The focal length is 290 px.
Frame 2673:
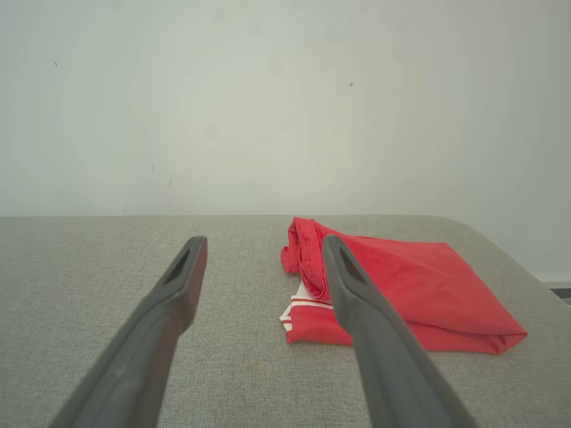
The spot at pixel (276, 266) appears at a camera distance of 13.3 inches.
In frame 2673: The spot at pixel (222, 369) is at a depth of 8.9 inches.
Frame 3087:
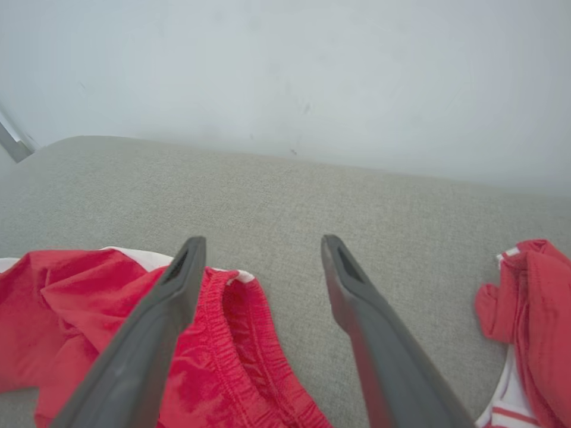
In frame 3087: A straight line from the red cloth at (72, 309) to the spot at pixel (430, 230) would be 11.8 inches long.
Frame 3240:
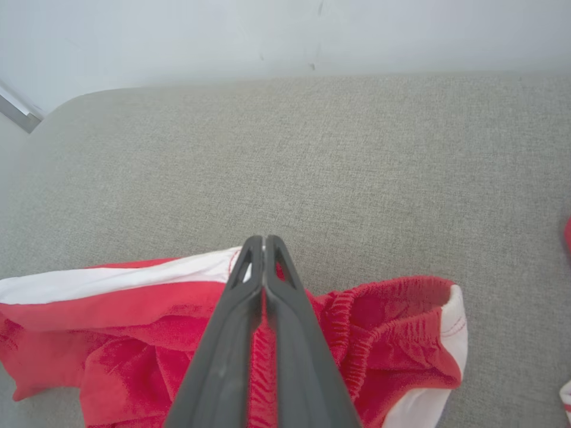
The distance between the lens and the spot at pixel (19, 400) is 8.5 inches.
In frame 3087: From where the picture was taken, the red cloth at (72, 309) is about 7.7 inches away.
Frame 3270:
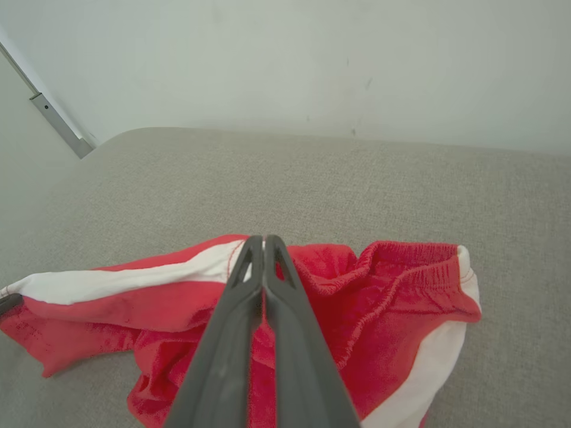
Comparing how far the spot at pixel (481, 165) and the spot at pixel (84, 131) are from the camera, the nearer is the spot at pixel (481, 165).
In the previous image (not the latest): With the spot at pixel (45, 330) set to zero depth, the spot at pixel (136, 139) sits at 5.3 inches.
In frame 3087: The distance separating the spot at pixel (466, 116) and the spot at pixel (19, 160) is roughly 49.9 inches.
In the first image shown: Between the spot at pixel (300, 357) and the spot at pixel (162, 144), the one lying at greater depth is the spot at pixel (162, 144).
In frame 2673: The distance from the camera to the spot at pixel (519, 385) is 9.1 inches.
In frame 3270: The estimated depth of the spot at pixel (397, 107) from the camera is 18.6 inches.
